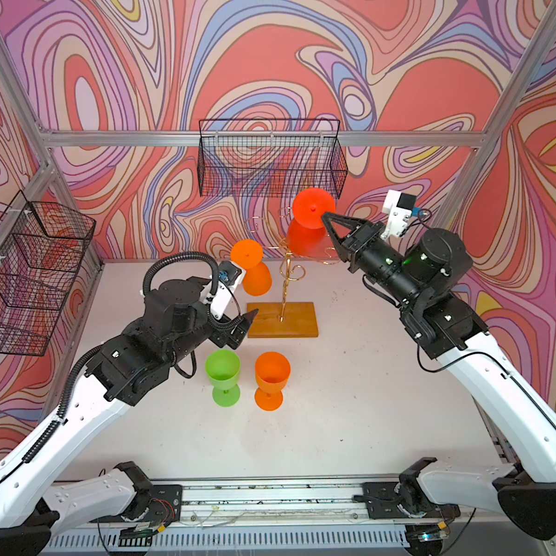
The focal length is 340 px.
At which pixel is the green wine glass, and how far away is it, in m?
(224, 364), 0.837 m
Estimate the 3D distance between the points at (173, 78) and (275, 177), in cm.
38.4
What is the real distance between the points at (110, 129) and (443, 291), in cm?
89.9
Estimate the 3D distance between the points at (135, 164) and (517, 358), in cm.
114.1
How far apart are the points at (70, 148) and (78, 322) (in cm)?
52.8
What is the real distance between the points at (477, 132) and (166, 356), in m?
1.028
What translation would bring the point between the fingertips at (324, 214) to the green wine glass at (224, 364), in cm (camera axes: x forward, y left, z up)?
24.2, 19.0, -31.4
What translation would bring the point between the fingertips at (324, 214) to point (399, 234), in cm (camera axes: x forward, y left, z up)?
-4.2, -11.2, -4.1
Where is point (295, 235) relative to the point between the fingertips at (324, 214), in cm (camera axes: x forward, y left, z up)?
13.0, 3.1, -1.4
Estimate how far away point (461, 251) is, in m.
0.442
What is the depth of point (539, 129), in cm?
79.1
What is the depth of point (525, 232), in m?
0.815
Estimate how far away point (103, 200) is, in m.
1.085
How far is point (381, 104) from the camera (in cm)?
89.0
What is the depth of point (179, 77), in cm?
84.1
